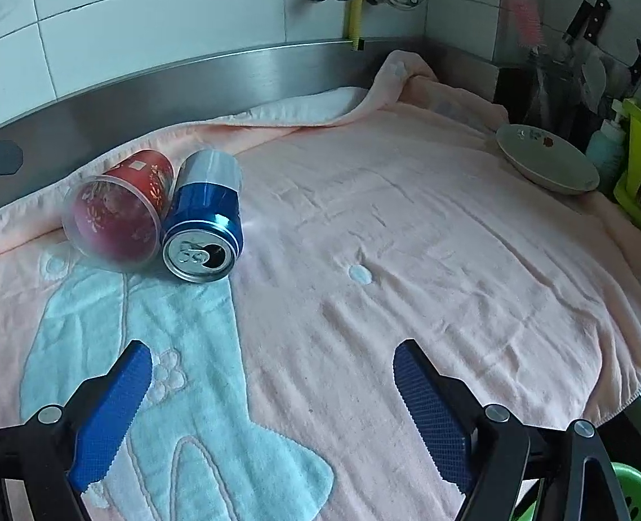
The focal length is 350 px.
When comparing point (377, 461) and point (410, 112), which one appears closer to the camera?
point (377, 461)

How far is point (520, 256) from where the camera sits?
11.87 inches

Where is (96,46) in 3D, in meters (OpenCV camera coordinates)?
(-0.251, -0.252, 0.283)

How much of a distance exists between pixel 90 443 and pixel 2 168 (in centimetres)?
15.2

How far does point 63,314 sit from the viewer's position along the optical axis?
0.22 meters

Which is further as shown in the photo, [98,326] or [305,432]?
[98,326]

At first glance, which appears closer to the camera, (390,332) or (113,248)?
(390,332)

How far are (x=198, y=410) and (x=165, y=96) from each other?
0.36 meters

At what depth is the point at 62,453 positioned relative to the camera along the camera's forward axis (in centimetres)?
5.2

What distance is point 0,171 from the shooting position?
115mm

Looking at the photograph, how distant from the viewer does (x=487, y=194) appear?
1.211 feet

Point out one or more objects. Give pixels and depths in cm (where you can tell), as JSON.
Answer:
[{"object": "pink towel", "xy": [440, 262], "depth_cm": 29.2}, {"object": "green basket", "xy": [637, 516]}, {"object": "plate", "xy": [547, 160], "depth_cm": 44.0}, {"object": "red printed plastic cup", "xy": [128, 205], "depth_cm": 30.2}]

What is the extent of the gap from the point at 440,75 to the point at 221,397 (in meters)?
0.65

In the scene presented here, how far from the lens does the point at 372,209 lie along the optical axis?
338 mm

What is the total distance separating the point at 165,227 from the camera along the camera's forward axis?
23.2 cm

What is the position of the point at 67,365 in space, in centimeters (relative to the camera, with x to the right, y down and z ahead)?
(-18.1, 7.9, 19.5)

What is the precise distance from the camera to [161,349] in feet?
0.72

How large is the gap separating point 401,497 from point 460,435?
0.13 meters
